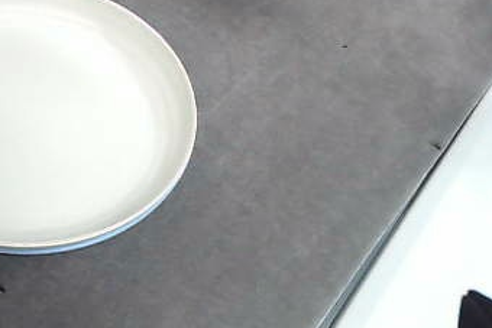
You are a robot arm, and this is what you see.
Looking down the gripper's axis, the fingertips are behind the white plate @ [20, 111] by 29.9 cm.
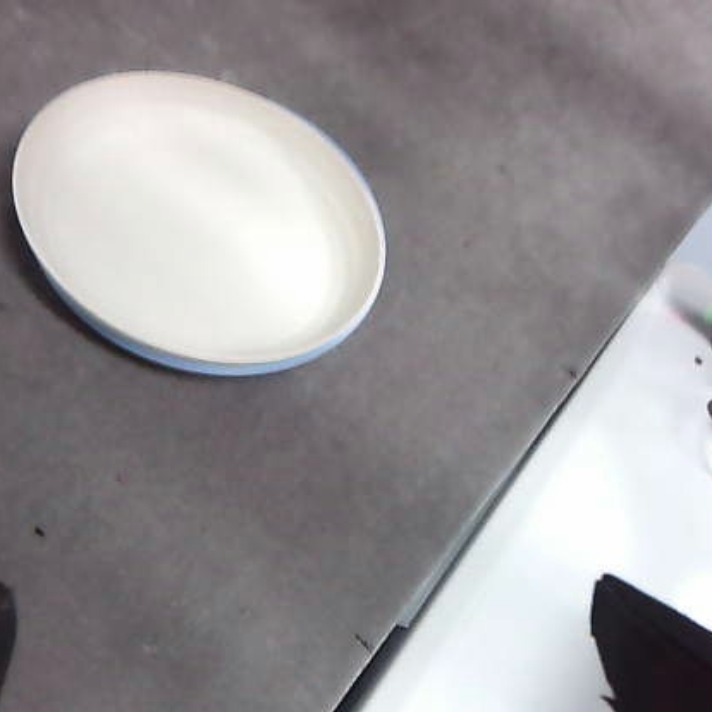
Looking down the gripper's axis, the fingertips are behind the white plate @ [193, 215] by 35.9 cm.
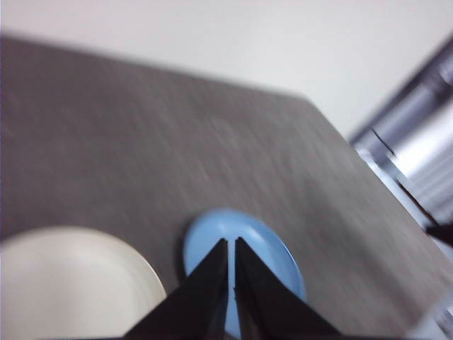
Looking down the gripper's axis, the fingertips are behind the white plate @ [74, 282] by 18.5 cm.
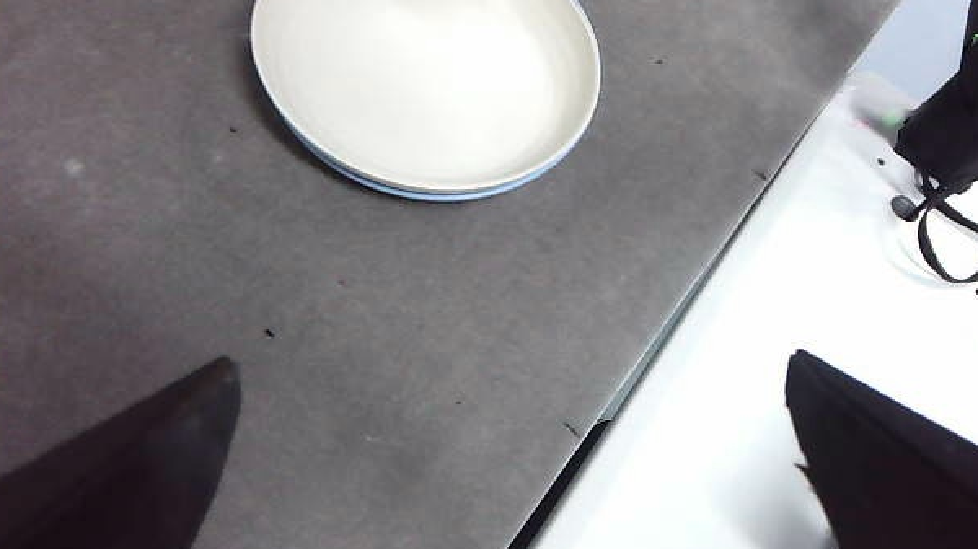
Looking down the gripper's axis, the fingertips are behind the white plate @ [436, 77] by 35.1 cm.
